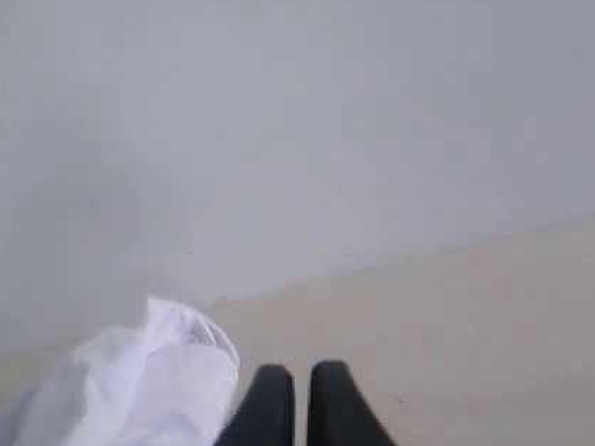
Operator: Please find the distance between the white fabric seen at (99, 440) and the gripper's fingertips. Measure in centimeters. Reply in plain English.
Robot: The white fabric is located 35.1 centimetres from the end effector's fingertips.
